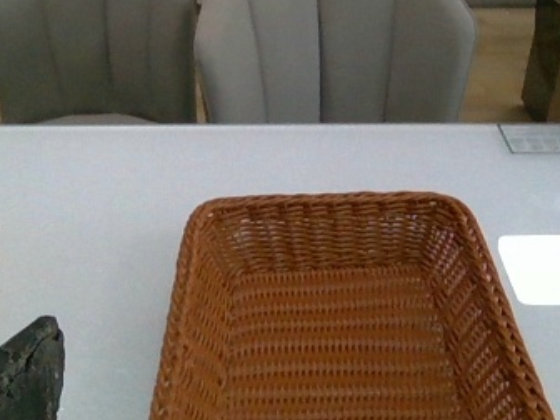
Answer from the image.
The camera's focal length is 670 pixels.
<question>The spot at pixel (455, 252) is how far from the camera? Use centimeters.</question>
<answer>It's roughly 55 cm from the lens.</answer>
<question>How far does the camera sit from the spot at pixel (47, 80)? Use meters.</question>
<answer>1.44 m from the camera.</answer>
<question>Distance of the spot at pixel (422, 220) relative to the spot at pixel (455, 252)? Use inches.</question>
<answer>It's about 2 in.</answer>
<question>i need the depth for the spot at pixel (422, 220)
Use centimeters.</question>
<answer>Its depth is about 59 cm.</answer>
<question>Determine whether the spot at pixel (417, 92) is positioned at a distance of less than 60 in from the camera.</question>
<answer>yes</answer>
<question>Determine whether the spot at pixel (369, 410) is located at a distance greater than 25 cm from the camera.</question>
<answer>yes</answer>
